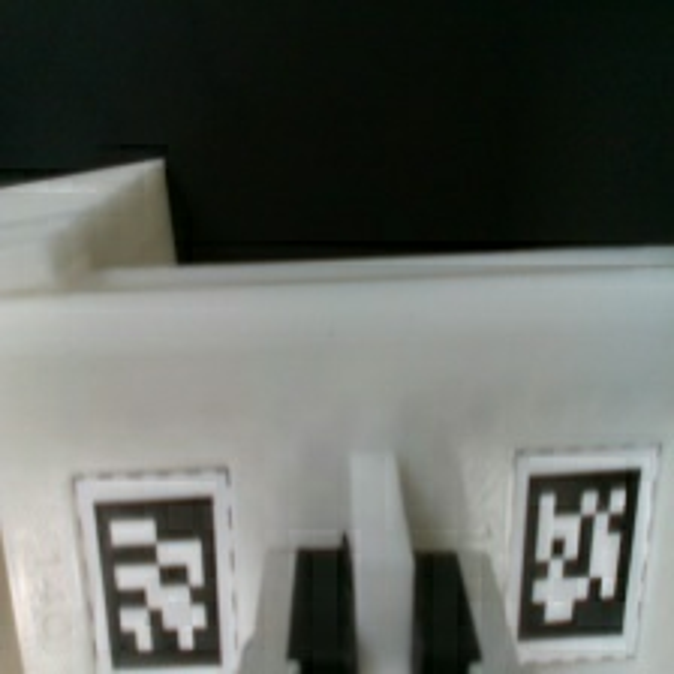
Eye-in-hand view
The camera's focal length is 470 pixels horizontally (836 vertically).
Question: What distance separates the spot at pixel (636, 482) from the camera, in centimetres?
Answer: roughly 11.0 cm

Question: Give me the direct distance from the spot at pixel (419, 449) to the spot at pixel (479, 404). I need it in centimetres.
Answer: roughly 1.4 cm

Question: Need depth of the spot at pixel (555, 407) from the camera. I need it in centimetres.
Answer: roughly 10.5 cm

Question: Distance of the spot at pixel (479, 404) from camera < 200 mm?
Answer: yes

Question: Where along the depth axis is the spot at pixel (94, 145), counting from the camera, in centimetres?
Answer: roughly 12.8 cm

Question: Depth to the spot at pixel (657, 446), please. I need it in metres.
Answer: roughly 0.108 m

